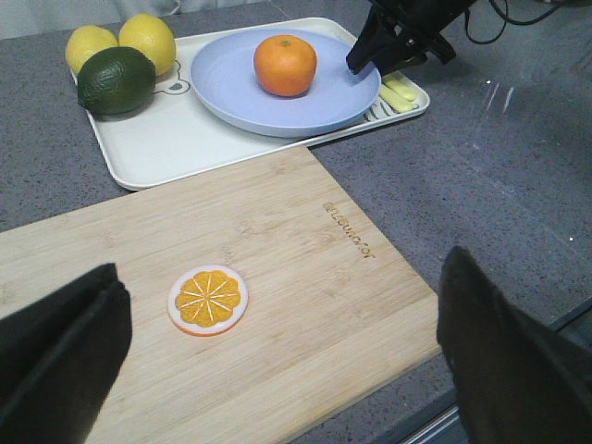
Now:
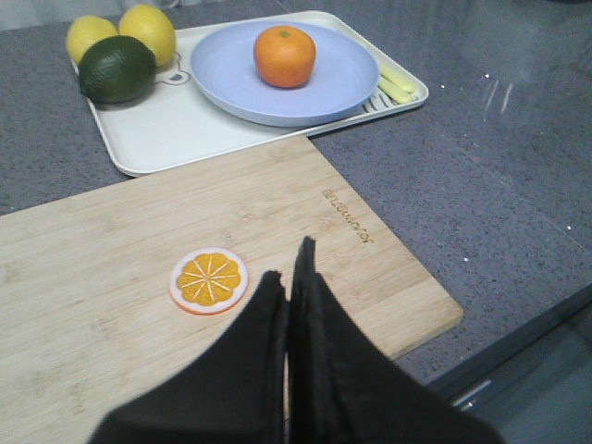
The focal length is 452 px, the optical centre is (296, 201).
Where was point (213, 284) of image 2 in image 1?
[212, 303]
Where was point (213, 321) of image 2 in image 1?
[212, 342]
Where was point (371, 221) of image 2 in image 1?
[372, 235]
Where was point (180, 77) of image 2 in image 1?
[180, 86]
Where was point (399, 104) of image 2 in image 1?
[400, 112]
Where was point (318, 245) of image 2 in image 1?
[319, 261]
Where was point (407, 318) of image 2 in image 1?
[409, 337]
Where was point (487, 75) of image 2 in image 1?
[488, 81]
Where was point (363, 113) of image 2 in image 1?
[364, 122]
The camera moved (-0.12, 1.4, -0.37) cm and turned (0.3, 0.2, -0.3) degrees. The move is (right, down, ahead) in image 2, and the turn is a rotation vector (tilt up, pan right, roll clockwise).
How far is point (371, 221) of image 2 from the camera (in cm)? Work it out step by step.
In image 1: (372, 235)
Lens distortion: small
Corrected for the turn = (372, 235) rotated by (-0.3, -0.2, 0.3) degrees = (370, 238)
Shift in y = 238 − 221 = 17 px
Pixels from centre = 238 − 201 = 37 px
Depth = (focal length × move down − pixels from centre × move ahead) ÷ shift = (452 × 1.4 − 37 × (-0.37)) ÷ 17 = (632.8 − (-13.69)) ÷ 17 = 646.49 ÷ 17 = 38.0 cm
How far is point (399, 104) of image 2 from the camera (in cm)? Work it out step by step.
In image 1: (400, 112)
Lens distortion: small
Corrected for the turn = (400, 112) rotated by (-0.3, -0.2, 0.3) degrees = (399, 115)
Shift in y = 115 − 104 = 11 px
Pixels from centre = 115 − 201 = -86 px
Depth = (focal length × move down − pixels from centre × move ahead) ÷ shift = (452 × 1.4 − (-86) × (-0.37)) ÷ 11 = (632.8 − 31.82) ÷ 11 = 600.98 ÷ 11 = 54.6 cm
